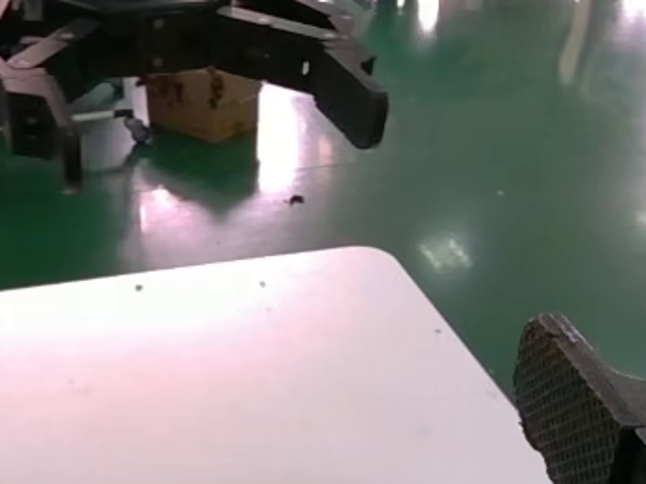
**Question:** Which is the far one, the spot at x=268, y=245 or the spot at x=513, y=42?
**Answer:** The spot at x=513, y=42.

**Question:** Depth of the spot at x=547, y=123 from the viewer in m? Roughly is fine.
**Answer:** 3.4 metres.

**Question:** Find the depth of the spot at x=417, y=149. Use m. Roughly is fine.
**Answer:** 3.2 metres.

**Question:** What's the depth of the spot at x=119, y=221 in this frame in m? Roughly is fine.
**Answer:** 2.6 metres.

**Question:** Which has the larger depth value, the spot at x=132, y=398 or the spot at x=409, y=166?
**Answer:** The spot at x=409, y=166.

